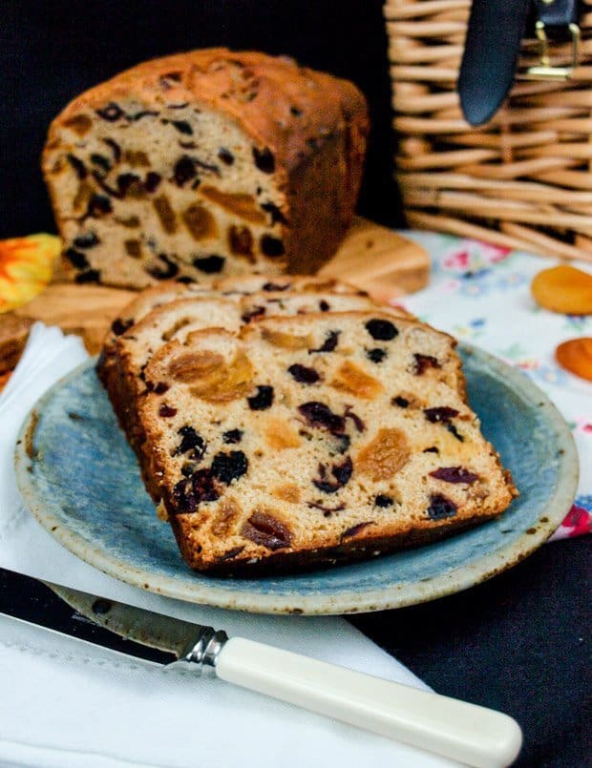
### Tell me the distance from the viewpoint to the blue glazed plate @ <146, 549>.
The blue glazed plate @ <146, 549> is at a depth of 39.9 centimetres.

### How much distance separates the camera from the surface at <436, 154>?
The range from the camera to the surface at <436, 154> is 66.7 centimetres.

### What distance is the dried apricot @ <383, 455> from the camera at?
The range from the camera to the dried apricot @ <383, 455> is 42.3 centimetres.

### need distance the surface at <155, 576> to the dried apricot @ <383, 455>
The direct distance between the surface at <155, 576> and the dried apricot @ <383, 455> works out to 9.2 centimetres.

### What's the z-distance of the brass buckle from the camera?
The photo places the brass buckle at a depth of 58.0 centimetres.

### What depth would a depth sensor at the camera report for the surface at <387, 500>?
The distance from the camera to the surface at <387, 500> is 40.8 centimetres.

